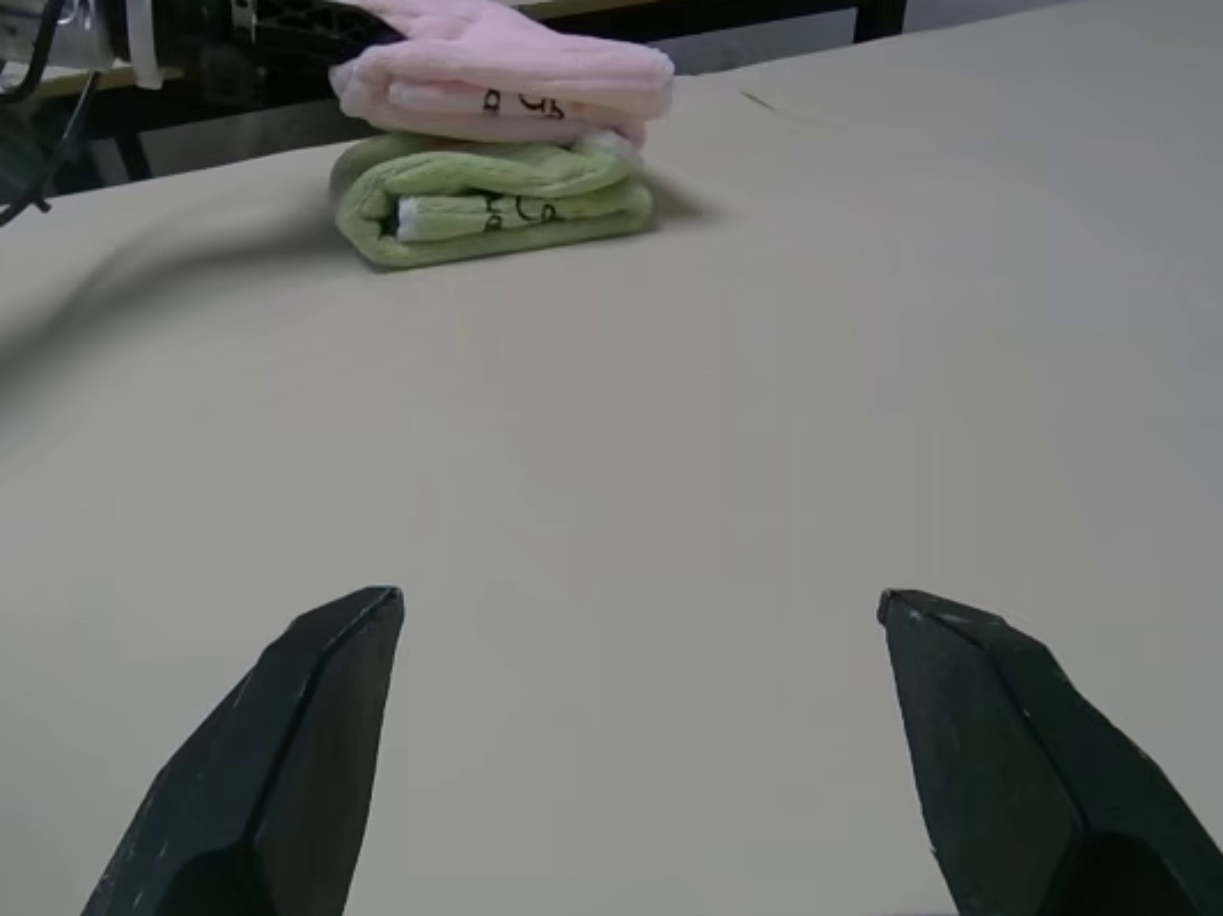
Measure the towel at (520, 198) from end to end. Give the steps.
True size ≈ 17.0 cm
Endpoints: (338, 203), (648, 196)
Size in the image = √((648 - 338)² + (203 - 196)²) = 310 px
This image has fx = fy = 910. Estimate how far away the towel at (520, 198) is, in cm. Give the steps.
Distance = focal length · true size / size in the image = 910 · 17.0 / 310 = 49.9 cm
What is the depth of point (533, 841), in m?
0.217
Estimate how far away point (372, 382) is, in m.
0.395
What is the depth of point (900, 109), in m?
0.686
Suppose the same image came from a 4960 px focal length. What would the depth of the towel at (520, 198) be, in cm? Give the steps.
Distance = focal length · true size / size in the image = 4960 · 17.0 / 310 = 272.0 cm
